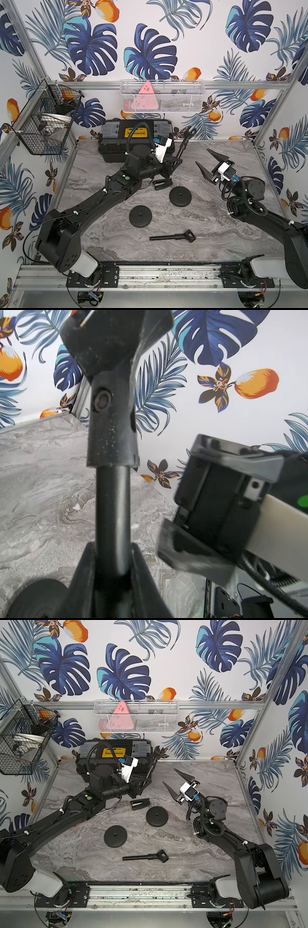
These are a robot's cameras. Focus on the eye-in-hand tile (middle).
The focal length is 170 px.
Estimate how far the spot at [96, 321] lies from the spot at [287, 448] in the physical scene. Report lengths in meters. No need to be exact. around 0.62 m
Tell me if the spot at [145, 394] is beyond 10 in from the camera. yes
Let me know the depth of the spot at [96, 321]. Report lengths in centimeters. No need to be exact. around 7 cm
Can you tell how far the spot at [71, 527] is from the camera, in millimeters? around 387 mm
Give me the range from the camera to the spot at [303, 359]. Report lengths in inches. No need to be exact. around 19 in
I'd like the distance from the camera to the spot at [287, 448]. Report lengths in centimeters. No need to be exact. around 56 cm
